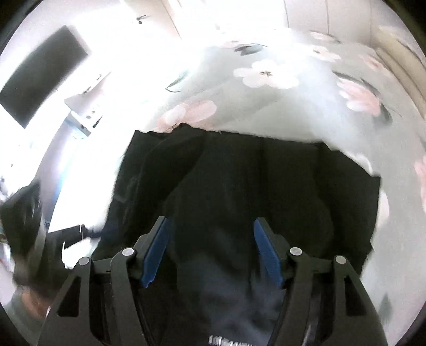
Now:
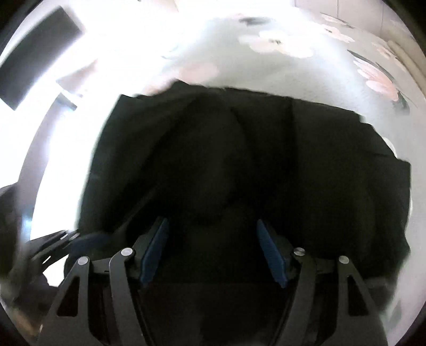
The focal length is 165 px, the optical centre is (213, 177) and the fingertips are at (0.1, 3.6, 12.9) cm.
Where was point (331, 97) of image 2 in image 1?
[311, 125]
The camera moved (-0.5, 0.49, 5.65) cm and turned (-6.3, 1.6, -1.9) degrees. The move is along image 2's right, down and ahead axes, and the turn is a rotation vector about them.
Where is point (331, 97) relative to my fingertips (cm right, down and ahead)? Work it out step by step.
Same point in image 1: (311, 125)
Lens distortion: too large to triangulate
Estimated depth ≈ 15.7 cm
Right of the camera ≈ 15.6 cm
Down from the camera ≈ -10.5 cm
Offset = (right, down, depth) - fingertips = (15.6, -10.5, 15.7) - (0.1, 3.6, 12.9) = (15.5, -14.1, 2.8) cm
Would closing now pinch that exact spot? no
